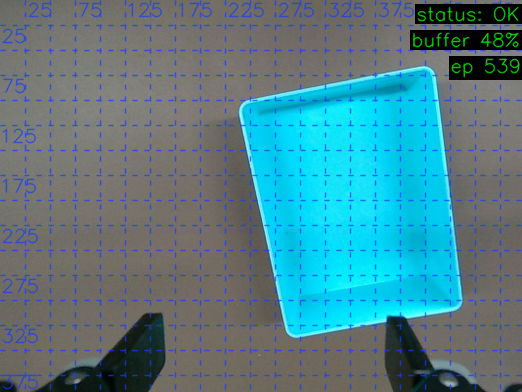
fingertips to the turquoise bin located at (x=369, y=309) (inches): 15.8
